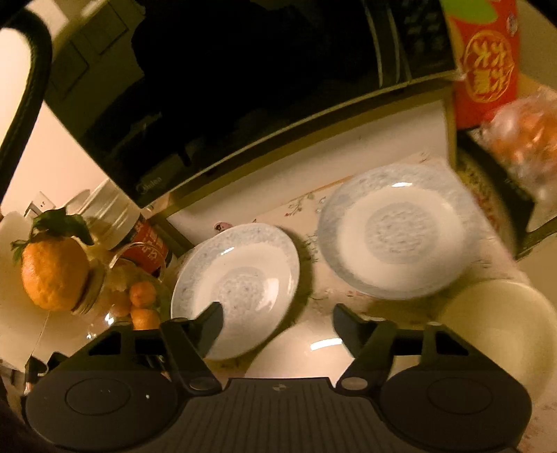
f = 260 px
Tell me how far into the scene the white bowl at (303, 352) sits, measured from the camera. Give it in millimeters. 240
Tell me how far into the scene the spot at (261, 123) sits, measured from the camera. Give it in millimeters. 257
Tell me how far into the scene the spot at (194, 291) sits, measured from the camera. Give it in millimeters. 350
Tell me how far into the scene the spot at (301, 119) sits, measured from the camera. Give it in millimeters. 258
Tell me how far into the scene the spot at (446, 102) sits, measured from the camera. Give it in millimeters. 285
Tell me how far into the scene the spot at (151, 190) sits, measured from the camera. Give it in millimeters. 299
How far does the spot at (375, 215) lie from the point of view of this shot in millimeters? 302
